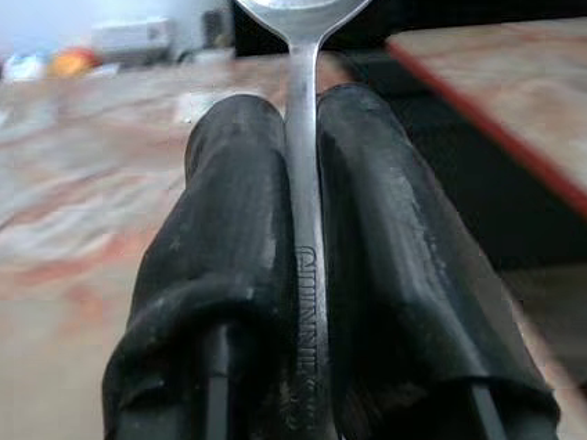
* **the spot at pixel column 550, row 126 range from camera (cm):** 49
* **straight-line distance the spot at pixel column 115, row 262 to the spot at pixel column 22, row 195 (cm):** 15
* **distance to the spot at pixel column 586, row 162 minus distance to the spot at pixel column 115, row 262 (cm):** 7
